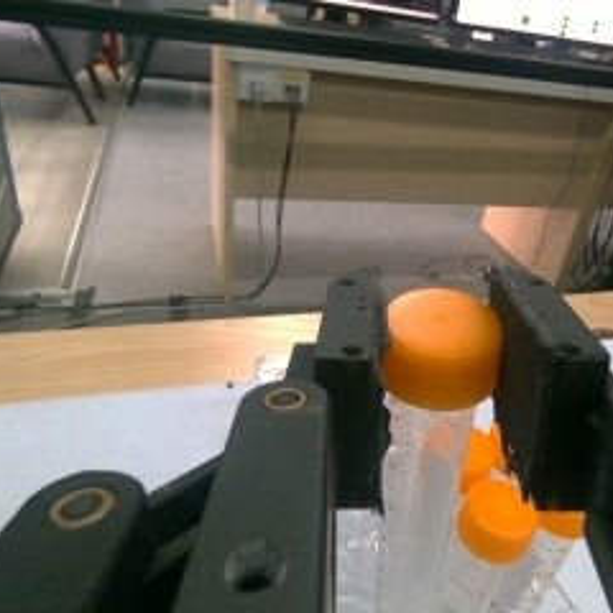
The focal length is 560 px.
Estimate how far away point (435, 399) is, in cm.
9.9
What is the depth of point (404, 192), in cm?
161.1
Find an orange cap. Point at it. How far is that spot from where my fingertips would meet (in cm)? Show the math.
Where the fingertips would meet: at (426, 316), depth ≈ 11.2 cm
Orange cap: at (440, 366), depth ≈ 9.6 cm
Ahead = object depth − fingertip depth = 9.6 − 11.2 = -1.6 cm
Right of the fingertips ≈ 0.1 cm
Down from the fingertips ≈ 0.8 cm
Total distance = √(ahead² + right² + down²) = √((-1.6)² + 0.1² + 0.8²) = 1.8 cm
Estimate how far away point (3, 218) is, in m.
1.545
